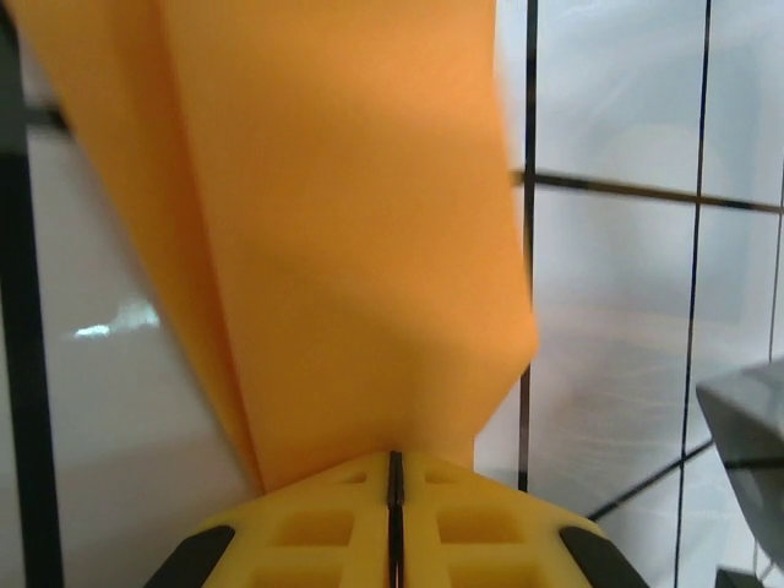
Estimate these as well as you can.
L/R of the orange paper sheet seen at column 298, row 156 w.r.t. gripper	Left
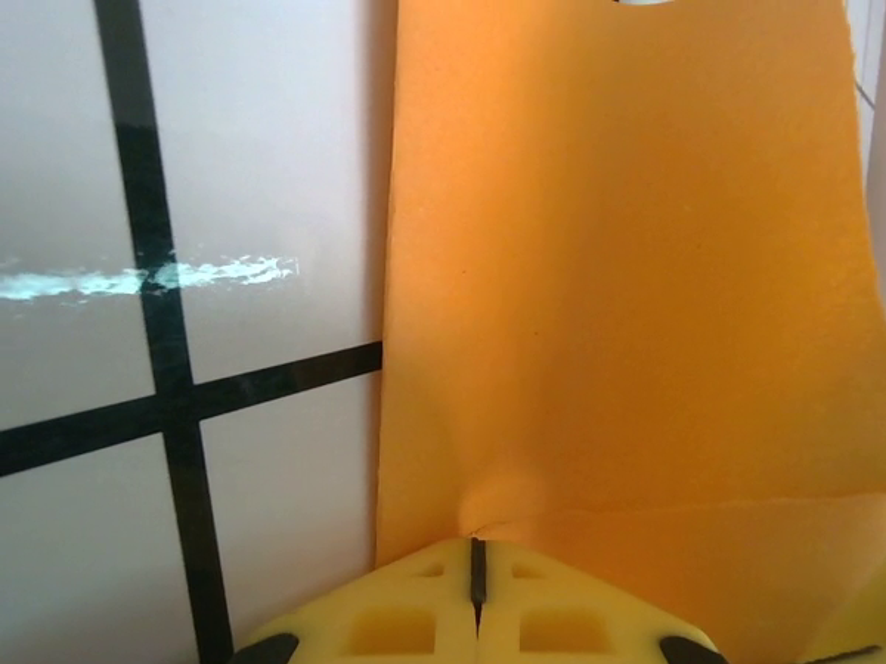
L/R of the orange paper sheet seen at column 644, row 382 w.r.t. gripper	Right
